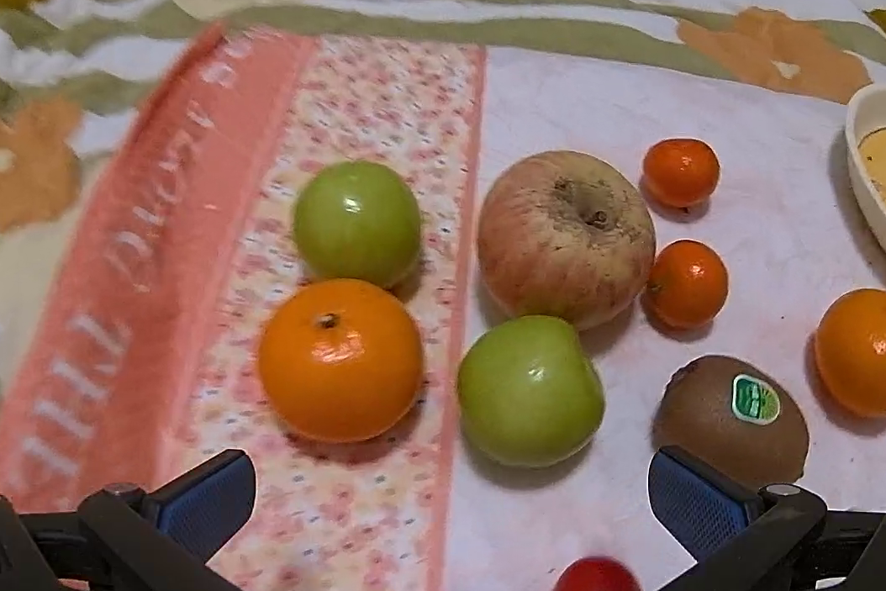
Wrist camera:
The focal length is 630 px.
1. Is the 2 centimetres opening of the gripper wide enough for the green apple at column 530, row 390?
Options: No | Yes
No
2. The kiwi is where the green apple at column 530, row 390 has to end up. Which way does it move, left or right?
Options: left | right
right
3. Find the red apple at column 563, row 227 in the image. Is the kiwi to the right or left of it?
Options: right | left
right
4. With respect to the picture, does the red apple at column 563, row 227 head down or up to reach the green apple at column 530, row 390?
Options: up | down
down
